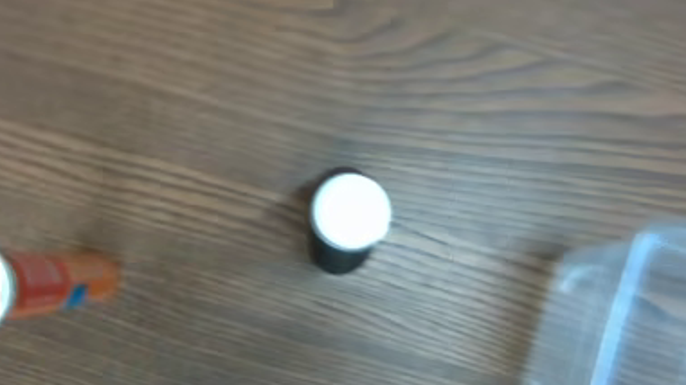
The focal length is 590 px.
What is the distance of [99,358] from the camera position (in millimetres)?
322

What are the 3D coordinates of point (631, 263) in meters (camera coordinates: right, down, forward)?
(0.172, 0.043, 0.348)

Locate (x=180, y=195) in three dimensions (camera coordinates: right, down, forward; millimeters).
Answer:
(-93, 2, 336)

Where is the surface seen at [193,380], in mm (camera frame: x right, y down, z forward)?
(-85, 107, 323)

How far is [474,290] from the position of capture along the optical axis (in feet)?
1.115

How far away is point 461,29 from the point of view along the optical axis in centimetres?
35.9

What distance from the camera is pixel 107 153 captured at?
0.336 meters

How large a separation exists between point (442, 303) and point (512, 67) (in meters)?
0.147

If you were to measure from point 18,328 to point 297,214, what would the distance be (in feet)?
0.558

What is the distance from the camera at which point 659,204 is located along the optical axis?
35.4cm

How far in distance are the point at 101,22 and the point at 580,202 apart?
301 millimetres

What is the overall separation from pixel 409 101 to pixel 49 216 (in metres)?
0.218

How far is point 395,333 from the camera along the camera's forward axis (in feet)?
1.095

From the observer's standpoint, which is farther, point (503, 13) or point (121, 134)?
point (503, 13)

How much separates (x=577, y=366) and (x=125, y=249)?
0.892 feet

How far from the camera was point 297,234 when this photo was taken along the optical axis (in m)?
0.338

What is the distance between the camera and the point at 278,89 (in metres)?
0.347

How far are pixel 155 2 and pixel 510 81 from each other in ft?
0.702

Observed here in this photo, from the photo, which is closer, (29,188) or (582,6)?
(29,188)

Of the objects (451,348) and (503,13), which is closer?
(451,348)

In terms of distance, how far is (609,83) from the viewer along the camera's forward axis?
0.361 meters
